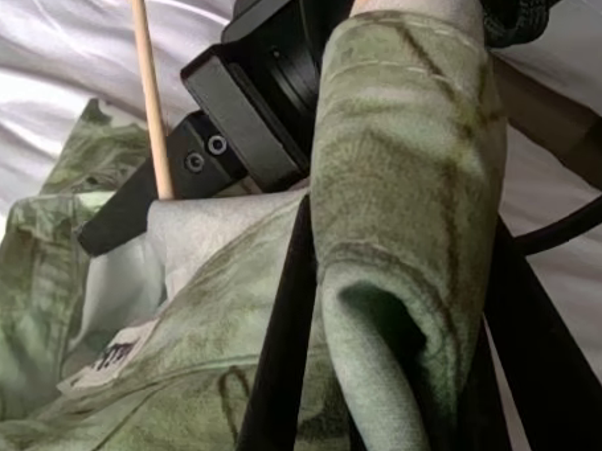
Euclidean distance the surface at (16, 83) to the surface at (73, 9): 0.093 m
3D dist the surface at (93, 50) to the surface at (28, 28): 0.047 m
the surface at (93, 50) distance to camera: 0.613 m
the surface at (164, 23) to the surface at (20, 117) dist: 0.144 m
